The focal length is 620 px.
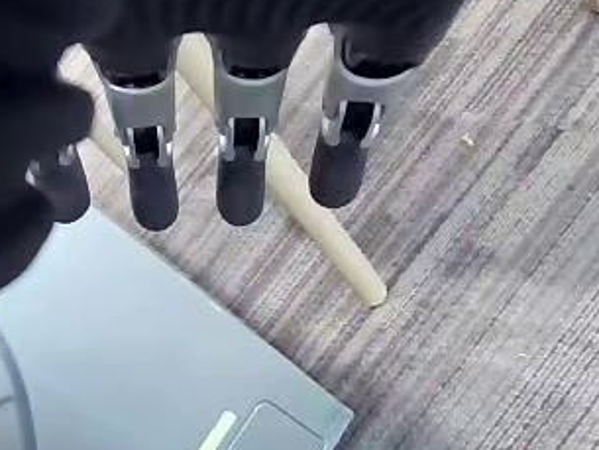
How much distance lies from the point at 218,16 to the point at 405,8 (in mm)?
25

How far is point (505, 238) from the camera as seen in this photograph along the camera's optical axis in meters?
0.560

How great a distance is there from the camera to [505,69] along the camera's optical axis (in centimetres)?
68.3

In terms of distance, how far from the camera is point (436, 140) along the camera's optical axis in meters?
0.669

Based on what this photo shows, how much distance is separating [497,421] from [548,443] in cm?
3.4

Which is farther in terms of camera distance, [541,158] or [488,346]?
[541,158]

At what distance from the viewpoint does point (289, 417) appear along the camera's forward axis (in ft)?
1.395

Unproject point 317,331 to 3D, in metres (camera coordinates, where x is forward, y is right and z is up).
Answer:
(0.590, 0.016, -0.100)

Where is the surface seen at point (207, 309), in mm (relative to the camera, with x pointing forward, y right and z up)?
(347, -52, -48)

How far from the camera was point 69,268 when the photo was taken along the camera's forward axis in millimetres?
281

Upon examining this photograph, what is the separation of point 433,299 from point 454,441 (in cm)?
12.5

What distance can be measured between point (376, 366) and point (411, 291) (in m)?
0.074

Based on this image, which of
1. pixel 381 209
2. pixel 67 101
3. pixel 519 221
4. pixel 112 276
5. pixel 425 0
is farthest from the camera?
pixel 381 209

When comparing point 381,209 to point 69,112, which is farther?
point 381,209

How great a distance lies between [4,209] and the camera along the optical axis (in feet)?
0.199

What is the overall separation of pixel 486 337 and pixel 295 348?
0.541 feet

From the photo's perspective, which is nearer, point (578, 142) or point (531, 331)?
point (531, 331)

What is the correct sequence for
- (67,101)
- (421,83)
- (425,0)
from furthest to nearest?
(421,83), (425,0), (67,101)

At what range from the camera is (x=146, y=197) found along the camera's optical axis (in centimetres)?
16.3

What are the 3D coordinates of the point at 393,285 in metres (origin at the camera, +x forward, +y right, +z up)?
(0.582, 0.082, -0.056)

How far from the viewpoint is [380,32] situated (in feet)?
0.320

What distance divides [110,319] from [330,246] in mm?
247

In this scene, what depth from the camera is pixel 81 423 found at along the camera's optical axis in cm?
30.4
